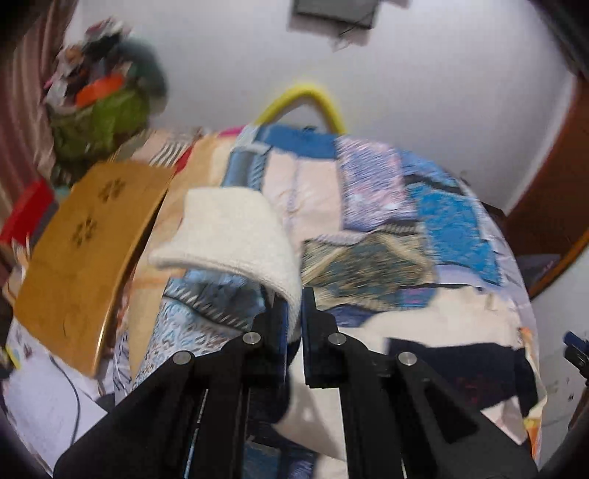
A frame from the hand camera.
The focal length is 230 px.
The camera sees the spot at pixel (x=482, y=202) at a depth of 155.8 cm.
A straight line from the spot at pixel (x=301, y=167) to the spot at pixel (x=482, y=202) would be 205.2 cm long.
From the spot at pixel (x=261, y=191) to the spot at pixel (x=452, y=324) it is 39.7 cm.
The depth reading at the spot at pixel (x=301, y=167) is 47.7 cm.
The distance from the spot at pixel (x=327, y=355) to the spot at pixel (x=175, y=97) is 149.3 cm.
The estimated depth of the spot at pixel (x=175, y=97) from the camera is 102.9 cm.
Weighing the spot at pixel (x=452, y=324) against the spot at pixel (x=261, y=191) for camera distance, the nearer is the spot at pixel (x=452, y=324).
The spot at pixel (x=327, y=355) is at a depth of 7.4 cm.
